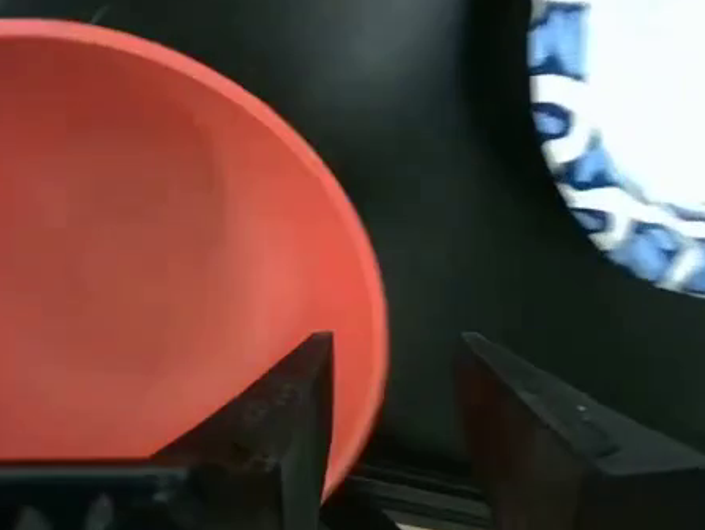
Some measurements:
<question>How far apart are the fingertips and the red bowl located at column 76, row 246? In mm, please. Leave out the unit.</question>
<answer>133</answer>
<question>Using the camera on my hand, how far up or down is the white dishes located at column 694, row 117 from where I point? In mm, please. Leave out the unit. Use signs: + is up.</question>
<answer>42</answer>
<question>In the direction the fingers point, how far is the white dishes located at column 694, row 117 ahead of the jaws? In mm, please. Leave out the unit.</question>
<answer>110</answer>
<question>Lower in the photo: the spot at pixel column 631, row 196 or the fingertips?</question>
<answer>the fingertips</answer>
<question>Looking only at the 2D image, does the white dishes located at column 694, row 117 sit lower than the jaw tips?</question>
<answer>no</answer>
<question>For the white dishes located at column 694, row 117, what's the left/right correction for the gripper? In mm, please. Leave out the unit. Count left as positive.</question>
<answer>-125</answer>
